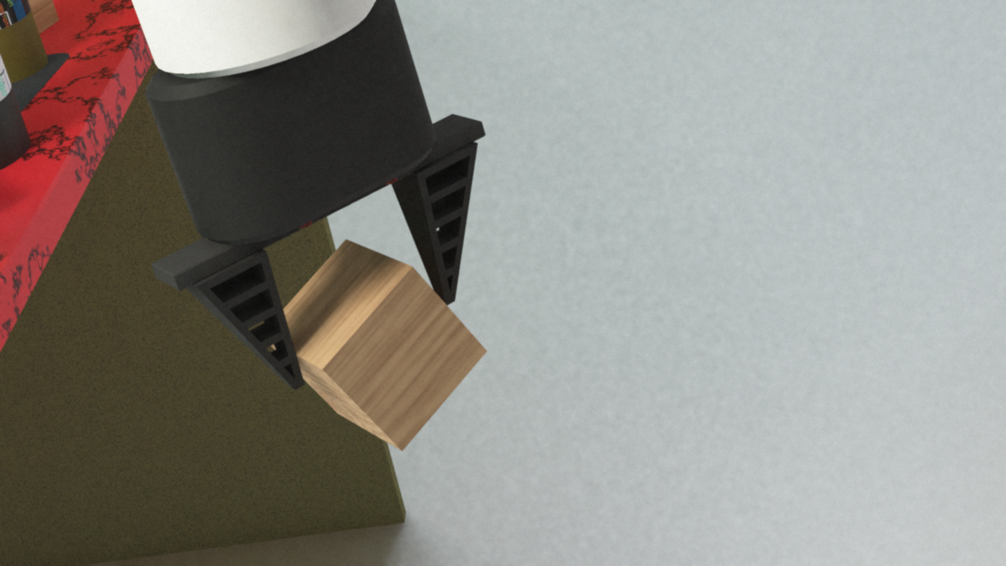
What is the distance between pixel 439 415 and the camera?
212.1 centimetres

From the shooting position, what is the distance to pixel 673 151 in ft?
8.648

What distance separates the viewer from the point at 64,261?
5.842 feet

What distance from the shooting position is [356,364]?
56.7cm

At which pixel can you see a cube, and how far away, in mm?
(379, 342), 571 mm

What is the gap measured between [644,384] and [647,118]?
0.774 metres

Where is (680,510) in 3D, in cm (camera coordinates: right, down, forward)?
(19.5, 25.1, 187.0)

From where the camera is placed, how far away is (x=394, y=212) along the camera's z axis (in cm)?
263.2

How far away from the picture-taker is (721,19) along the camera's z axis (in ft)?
10.053

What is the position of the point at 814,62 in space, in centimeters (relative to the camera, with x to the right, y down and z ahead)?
(51.9, -36.7, 282.6)

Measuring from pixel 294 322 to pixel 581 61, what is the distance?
8.095 ft

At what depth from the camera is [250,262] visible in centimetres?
55.0

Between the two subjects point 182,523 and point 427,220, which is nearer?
point 427,220

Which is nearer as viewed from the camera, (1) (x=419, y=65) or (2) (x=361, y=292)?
(2) (x=361, y=292)

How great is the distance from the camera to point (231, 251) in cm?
54.7

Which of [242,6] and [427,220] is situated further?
[427,220]

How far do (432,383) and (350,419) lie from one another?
0.042m

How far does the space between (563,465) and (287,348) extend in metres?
1.431
